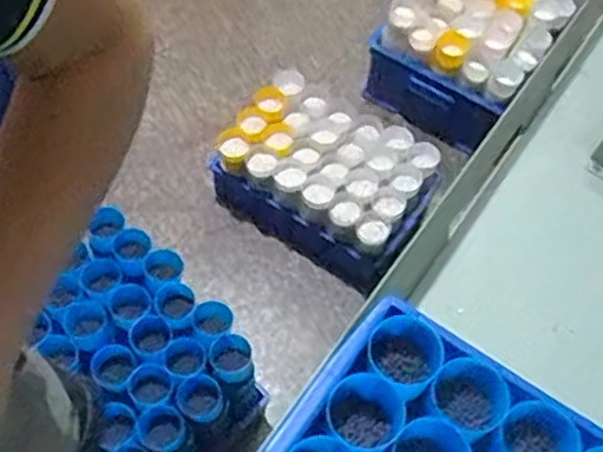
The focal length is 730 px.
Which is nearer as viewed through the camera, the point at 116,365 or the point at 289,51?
the point at 116,365

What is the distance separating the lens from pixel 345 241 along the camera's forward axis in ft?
4.31

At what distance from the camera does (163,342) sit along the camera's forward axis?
1.08 metres

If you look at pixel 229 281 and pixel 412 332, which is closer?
pixel 412 332

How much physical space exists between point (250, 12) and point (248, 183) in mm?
534

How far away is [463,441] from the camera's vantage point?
22.88 inches

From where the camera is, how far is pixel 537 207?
1042 mm

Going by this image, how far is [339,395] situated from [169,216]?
0.91 meters

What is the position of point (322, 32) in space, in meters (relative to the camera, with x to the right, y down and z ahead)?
(0.049, -0.449, 1.715)

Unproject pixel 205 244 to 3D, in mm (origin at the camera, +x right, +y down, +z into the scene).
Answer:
(-189, 37, 1440)

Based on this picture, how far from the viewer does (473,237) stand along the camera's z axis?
114.0 centimetres

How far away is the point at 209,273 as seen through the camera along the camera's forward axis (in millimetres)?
1418

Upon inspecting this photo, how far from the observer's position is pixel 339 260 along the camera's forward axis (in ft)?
4.47

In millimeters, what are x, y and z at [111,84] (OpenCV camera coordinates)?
(-104, -77, 401)

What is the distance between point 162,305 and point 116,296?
0.07 m

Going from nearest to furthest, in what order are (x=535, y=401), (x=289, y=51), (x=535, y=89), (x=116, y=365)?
1. (x=535, y=401)
2. (x=535, y=89)
3. (x=116, y=365)
4. (x=289, y=51)

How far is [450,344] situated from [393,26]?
1.02 m

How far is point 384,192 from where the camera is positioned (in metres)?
1.32

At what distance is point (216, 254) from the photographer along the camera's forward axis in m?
1.44

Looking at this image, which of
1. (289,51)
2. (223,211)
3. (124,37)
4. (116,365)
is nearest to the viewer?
(124,37)

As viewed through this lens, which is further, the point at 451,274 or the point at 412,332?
the point at 451,274

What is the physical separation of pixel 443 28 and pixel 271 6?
49.4 centimetres

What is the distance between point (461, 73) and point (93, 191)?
3.789 feet
